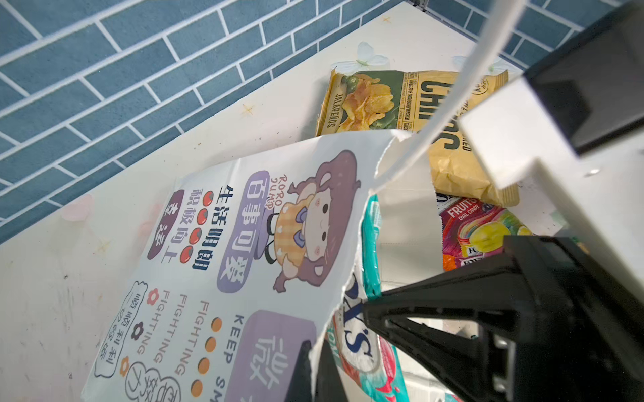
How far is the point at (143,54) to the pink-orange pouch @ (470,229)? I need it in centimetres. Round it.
51
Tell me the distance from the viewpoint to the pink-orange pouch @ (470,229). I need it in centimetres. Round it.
28
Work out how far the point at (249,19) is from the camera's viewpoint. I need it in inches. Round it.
15
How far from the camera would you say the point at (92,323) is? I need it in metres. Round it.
0.32
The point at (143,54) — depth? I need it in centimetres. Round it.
33
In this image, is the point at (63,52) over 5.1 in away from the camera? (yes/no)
yes
